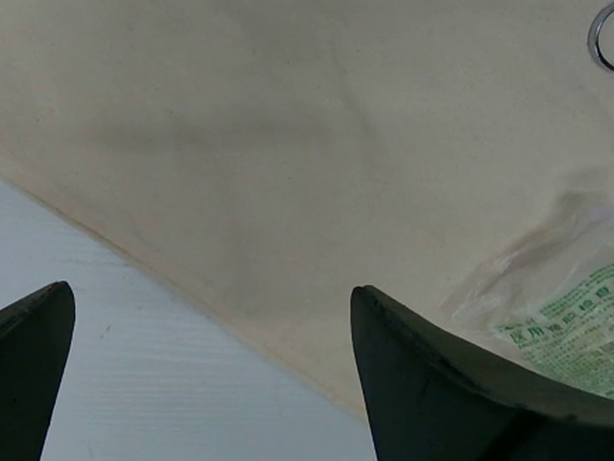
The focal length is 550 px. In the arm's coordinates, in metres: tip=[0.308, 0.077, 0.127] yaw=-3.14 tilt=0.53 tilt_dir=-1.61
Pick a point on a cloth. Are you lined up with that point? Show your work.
Cloth: pixel (300, 97)
Going straight down, the gripper lands at: (217, 187)
Gap right in the image ≈ 0.035 m
Gap up in the image ≈ 0.040 m
Image right, in the arm's axes = (cos(yaw), sin(yaw)) = (cos(-3.14), sin(-3.14)) = (-1.000, -0.002)
Image up, in the arm's axes = (-sin(yaw), cos(yaw)) = (0.002, -1.000)
Move = gap right × image right + gap up × image up = 0.035 × (-1.000, -0.002) + 0.040 × (0.002, -1.000) = (-0.035, -0.040) m
Target = tip + move = (0.308, 0.077) + (-0.035, -0.040) = (0.273, 0.037) m
Distance to move = √((-0.035)² + (-0.040)²) = 0.053 m
Lined up (within 0.02 m)? 0.053 ≥ 0.02, so no
